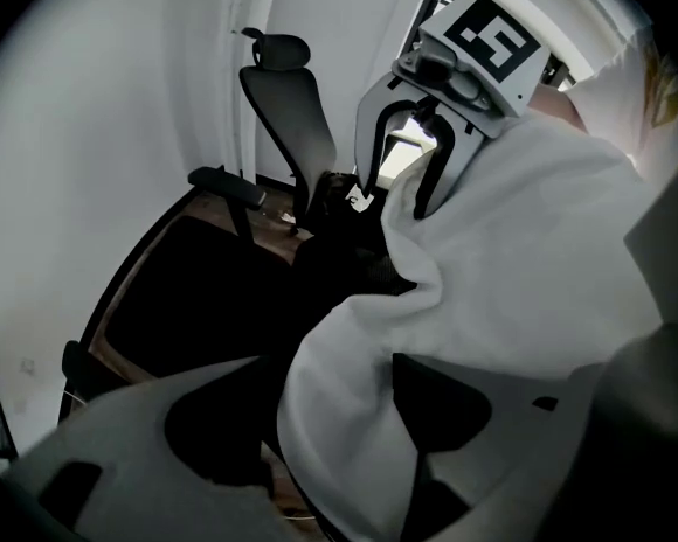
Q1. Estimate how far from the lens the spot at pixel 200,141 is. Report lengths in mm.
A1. 943 millimetres.

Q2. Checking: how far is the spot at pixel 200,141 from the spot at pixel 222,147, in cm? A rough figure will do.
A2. 26 centimetres.

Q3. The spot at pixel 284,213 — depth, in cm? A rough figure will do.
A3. 140 centimetres.

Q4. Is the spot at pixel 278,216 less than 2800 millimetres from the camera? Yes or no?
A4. Yes.

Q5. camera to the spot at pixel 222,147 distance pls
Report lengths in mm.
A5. 951 millimetres.

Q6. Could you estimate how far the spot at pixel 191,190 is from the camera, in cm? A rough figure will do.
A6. 113 centimetres.

